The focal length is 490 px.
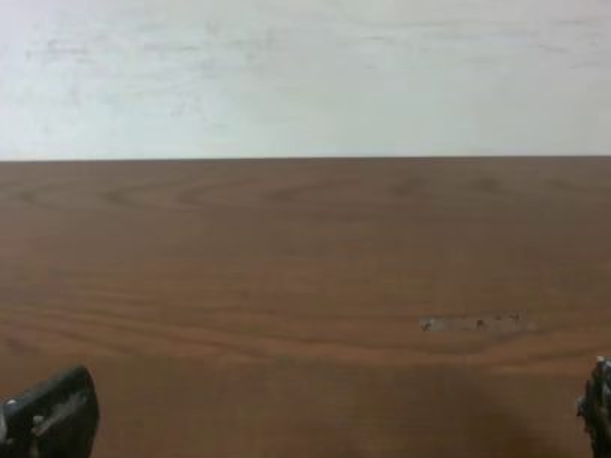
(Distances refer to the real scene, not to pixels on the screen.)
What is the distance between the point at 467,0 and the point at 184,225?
1.250 ft

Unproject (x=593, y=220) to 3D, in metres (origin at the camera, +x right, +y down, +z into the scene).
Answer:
(0.275, -0.008, 0.447)

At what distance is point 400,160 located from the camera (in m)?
0.599

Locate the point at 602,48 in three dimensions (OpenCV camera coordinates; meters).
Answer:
(0.324, -0.197, 0.514)

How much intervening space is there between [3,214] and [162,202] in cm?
17.8

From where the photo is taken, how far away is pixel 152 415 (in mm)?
302

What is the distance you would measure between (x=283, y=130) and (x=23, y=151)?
370 mm

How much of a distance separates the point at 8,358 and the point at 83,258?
12.7 centimetres

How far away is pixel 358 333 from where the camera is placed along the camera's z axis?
347 millimetres

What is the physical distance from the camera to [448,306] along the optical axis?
0.363 metres

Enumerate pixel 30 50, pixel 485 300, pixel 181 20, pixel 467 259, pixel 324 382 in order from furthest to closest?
1. pixel 30 50
2. pixel 181 20
3. pixel 467 259
4. pixel 485 300
5. pixel 324 382

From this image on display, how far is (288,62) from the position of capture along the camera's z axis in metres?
0.574

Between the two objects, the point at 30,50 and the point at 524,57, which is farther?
the point at 30,50

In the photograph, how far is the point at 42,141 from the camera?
0.677 metres

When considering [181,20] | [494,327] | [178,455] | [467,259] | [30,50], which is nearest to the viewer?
[178,455]

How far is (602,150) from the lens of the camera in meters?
0.567

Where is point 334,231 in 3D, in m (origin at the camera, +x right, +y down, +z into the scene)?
(0.029, 0.002, 0.471)

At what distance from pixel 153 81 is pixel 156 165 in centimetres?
10.5

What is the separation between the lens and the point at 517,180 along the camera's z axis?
53.0 centimetres

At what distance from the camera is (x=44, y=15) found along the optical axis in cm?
59.2

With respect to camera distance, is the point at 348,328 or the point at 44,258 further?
the point at 44,258

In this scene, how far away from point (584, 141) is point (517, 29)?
0.160 m
